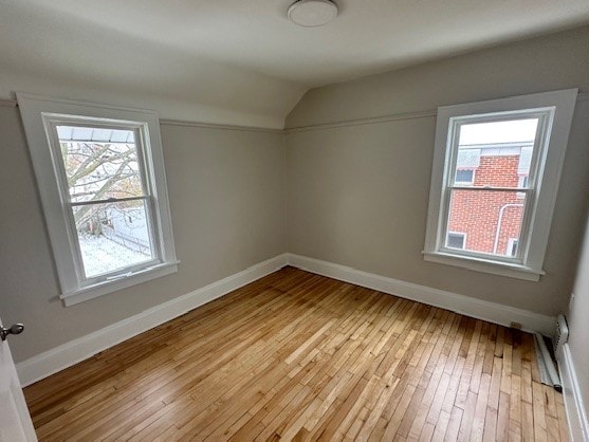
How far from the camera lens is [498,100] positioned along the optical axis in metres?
2.33

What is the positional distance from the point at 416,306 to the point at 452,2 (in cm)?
259

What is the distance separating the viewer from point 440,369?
206cm

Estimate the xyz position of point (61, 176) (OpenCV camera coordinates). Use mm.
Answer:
(-1746, -335, 2004)

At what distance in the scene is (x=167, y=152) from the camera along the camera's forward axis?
2.60 m

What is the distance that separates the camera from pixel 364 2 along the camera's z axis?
5.22 feet

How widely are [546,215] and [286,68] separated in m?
2.58

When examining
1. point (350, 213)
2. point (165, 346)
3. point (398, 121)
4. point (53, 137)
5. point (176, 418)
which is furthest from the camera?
point (350, 213)

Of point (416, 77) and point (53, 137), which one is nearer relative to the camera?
point (53, 137)

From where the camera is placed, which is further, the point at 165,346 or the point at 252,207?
the point at 252,207

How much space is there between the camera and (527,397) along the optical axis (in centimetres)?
182

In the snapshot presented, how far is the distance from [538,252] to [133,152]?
3.62 meters

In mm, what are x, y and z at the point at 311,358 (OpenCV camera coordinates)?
(133, 1112, 2173)

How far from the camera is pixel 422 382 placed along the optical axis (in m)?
1.94

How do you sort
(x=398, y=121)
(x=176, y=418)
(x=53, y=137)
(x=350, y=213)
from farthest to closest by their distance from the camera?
(x=350, y=213), (x=398, y=121), (x=53, y=137), (x=176, y=418)

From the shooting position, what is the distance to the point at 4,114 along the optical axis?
5.70 ft

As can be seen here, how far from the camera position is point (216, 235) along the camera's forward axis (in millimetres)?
3144

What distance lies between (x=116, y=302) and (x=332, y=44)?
2.82 m

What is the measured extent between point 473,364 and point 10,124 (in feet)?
12.1

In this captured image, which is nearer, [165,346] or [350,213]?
[165,346]

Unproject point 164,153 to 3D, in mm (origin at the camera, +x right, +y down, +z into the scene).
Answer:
(-1240, -635, 2571)

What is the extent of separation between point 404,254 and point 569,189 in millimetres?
1415

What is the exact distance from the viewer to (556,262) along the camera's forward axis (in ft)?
7.55
